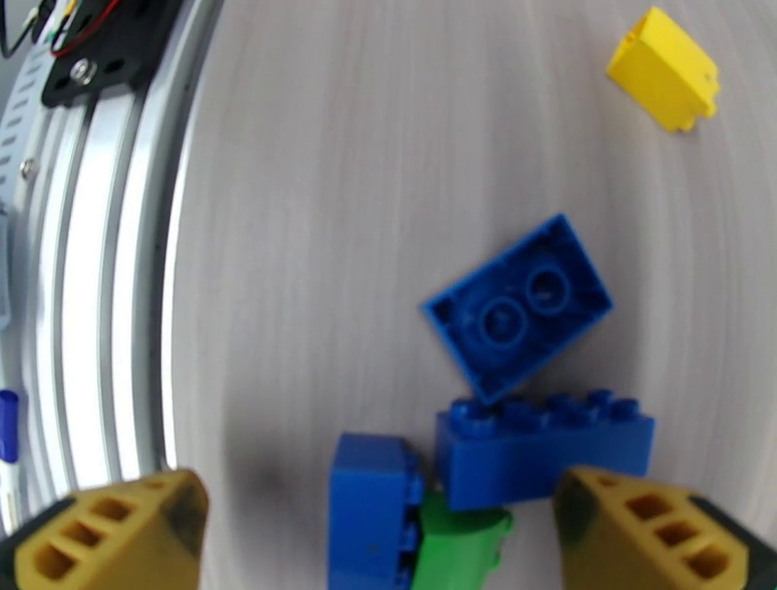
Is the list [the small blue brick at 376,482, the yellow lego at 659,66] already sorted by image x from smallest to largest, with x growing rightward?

yes

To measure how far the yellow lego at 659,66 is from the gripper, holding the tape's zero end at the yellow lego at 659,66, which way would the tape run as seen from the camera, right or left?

left

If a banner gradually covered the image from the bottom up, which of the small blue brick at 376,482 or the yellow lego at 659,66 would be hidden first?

the small blue brick

